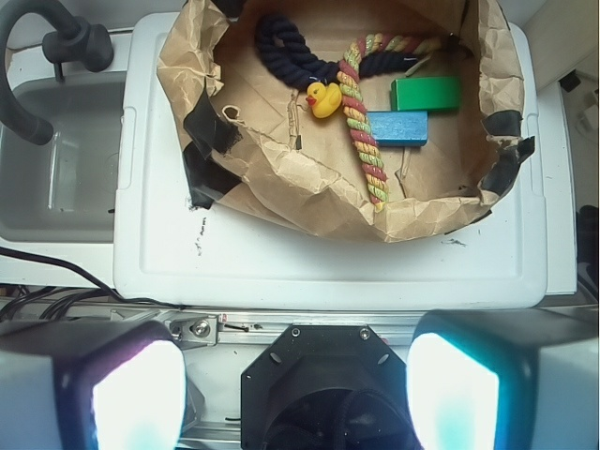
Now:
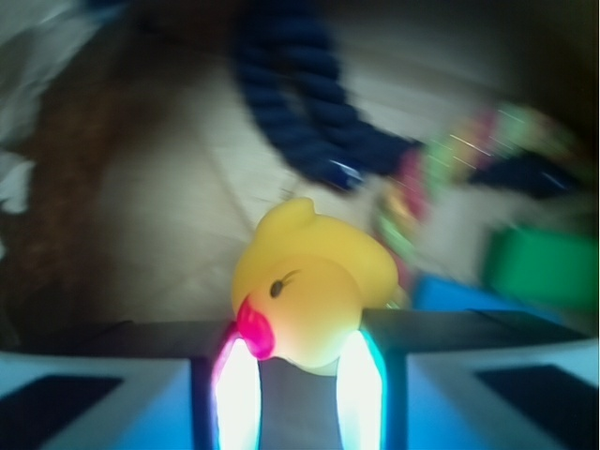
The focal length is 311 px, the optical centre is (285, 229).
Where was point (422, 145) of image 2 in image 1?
[345, 58]
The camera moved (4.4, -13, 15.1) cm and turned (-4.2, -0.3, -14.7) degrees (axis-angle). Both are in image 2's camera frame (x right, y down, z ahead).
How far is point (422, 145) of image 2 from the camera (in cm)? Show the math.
In image 1: (345, 58)
Lens distortion: small
Without the rotation = (345, 58) rotated by (4.2, 0.3, 14.7) degrees = (396, 49)
Shift in y = 49 - 145 = -96 px
Pixels from centre = 49 - 229 = -180 px
Depth = (focal length * move down - pixels from centre * move ahead) / shift = (311 * (-13) - (-180) * 15.1) / (-96) = (-4043 - (-2718)) / (-96) = -1325 / (-96) = 13.8 cm
